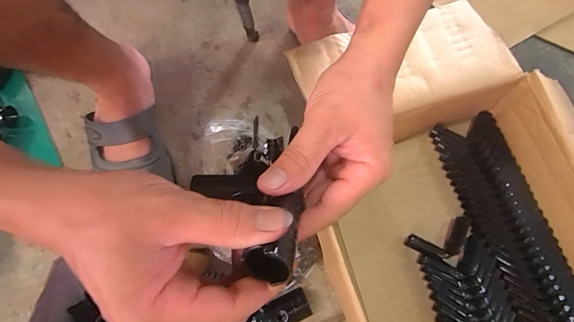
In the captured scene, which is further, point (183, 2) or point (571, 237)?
point (183, 2)

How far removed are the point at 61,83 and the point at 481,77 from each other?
2.070ft

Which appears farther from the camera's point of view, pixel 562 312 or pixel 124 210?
pixel 562 312

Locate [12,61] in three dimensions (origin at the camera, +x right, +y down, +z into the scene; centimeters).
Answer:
(-24.9, -9.1, 33.9)

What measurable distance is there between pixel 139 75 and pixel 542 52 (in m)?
0.639

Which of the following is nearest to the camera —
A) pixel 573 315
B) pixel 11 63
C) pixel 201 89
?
pixel 11 63

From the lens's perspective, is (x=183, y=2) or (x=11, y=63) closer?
(x=11, y=63)

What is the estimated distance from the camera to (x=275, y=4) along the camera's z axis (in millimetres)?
627

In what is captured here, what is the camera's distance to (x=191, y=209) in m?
0.193

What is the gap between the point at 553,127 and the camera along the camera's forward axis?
386 mm

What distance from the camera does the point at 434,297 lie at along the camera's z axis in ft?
1.507

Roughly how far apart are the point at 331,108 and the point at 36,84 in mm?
584

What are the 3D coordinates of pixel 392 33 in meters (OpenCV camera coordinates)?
(0.075, -0.090, 0.241)

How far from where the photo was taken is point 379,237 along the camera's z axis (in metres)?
0.487

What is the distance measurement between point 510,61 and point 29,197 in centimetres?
47.6

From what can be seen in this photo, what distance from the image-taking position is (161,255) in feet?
0.633

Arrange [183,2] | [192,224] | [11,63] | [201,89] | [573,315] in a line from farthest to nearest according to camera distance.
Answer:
[183,2] > [201,89] > [573,315] > [11,63] > [192,224]

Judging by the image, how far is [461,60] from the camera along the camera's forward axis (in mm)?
407

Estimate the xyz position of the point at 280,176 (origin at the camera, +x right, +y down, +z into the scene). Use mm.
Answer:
(-3, 10, 222)

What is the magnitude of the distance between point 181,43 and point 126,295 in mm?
514

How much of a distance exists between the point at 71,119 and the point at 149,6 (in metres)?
0.238

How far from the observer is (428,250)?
1.486ft

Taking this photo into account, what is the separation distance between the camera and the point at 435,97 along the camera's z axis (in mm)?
395
